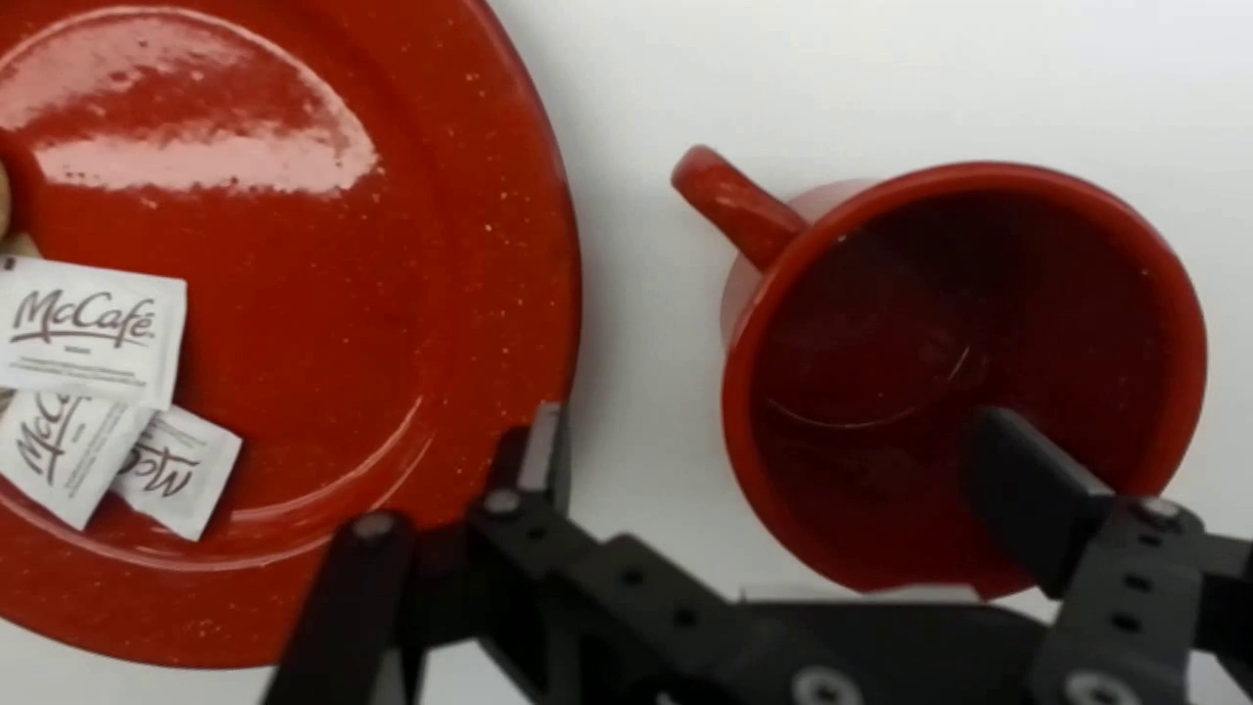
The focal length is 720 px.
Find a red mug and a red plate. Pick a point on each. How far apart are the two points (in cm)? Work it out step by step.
Red mug: at (951, 290), depth ≈ 20.8 cm
Red plate: at (289, 150), depth ≈ 21.6 cm
Gap in the image plane ≈ 20.0 cm
Depth gap = 21.6 - 20.8 = 0.8 cm
Straight-line distance = √(gap in the image plane² + depth gap²) = √(20.0² + 0.8²) = 20.0 cm
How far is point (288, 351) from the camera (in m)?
0.233
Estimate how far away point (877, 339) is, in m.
0.214
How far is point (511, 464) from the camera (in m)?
0.132
